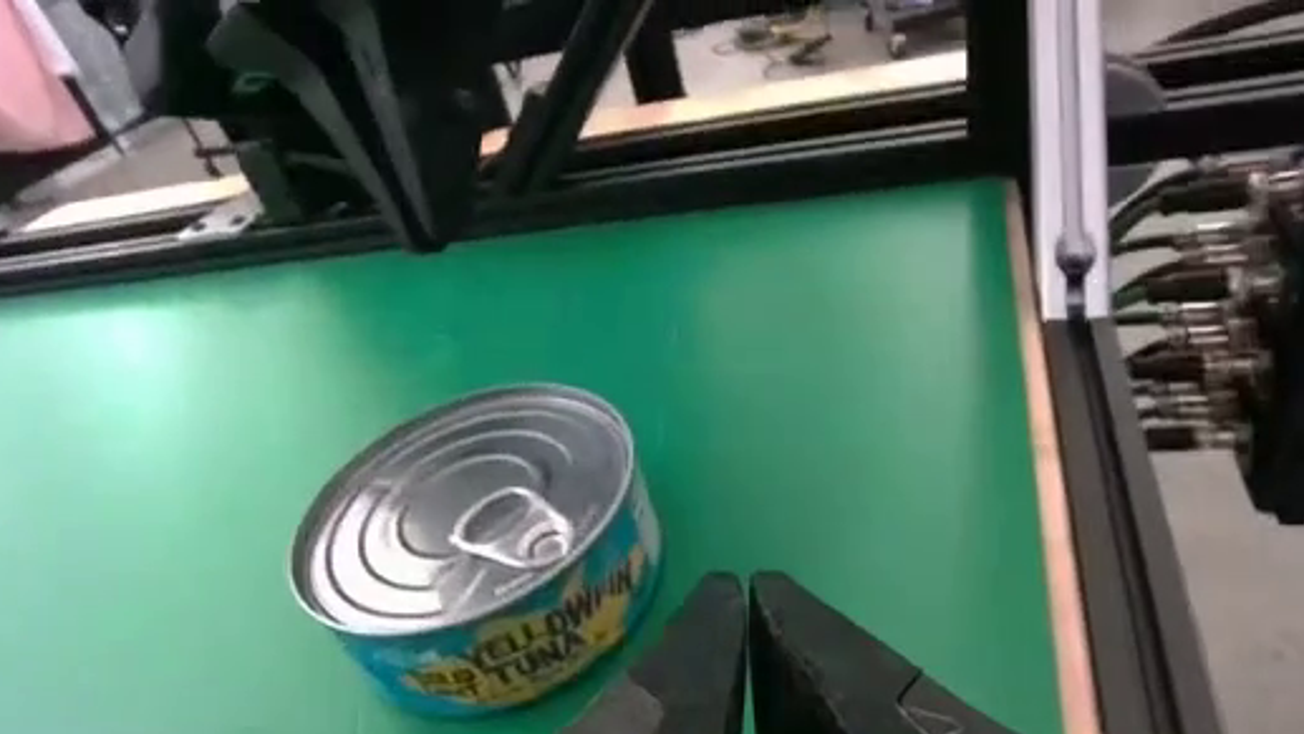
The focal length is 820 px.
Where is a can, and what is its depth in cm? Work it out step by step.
Position in the image: (480, 541)
Edges: (333, 628), (642, 474)
Span in the image = sqrt((642 - 333)**2 + (628 - 474)**2) = 345 px
True span ~ 7.3 cm
Depth = focal length * true span / span in the image = 820 * 7.3 / 345 = 17.4 cm
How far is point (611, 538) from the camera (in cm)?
17.4
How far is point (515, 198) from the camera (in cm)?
38.8
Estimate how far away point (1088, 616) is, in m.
0.164
